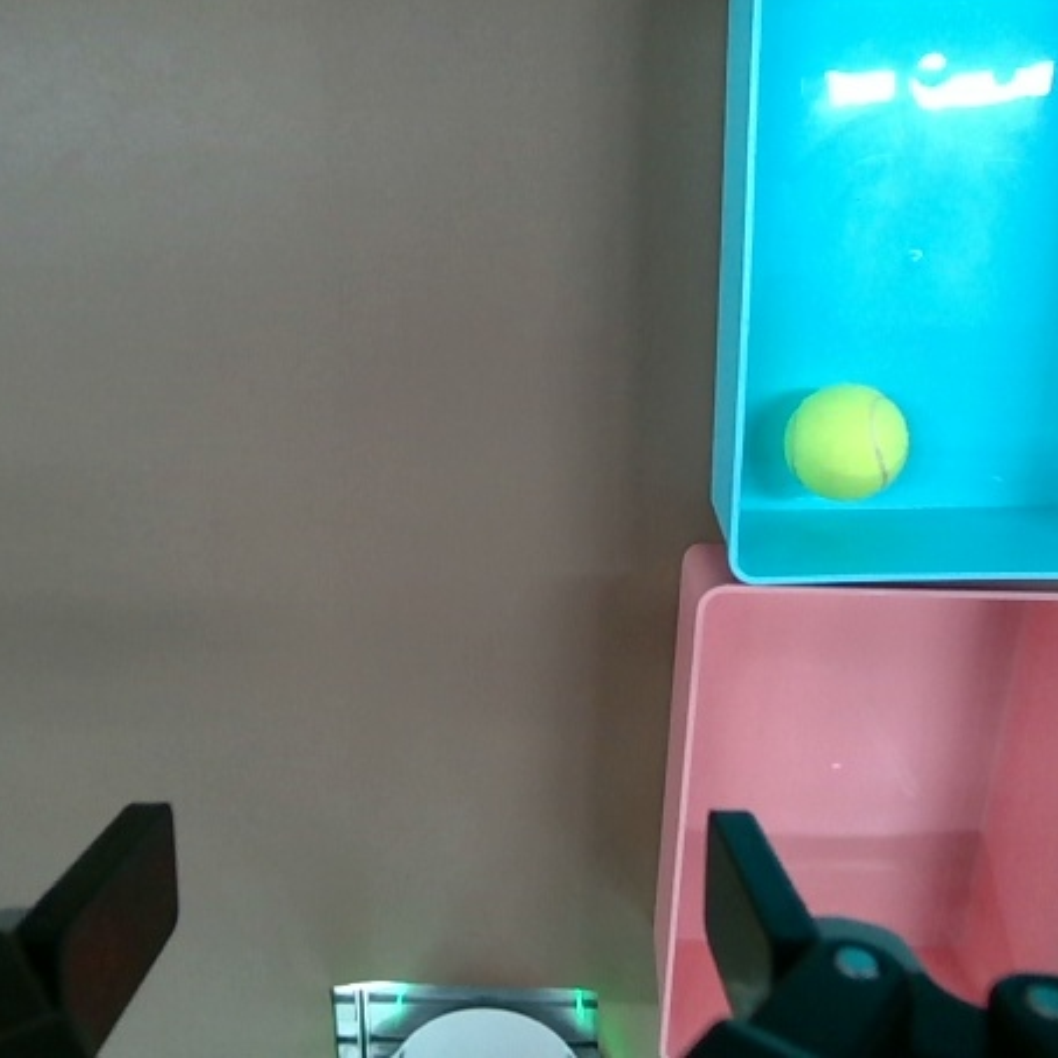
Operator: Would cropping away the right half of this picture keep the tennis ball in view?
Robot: No
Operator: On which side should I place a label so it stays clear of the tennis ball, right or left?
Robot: Left
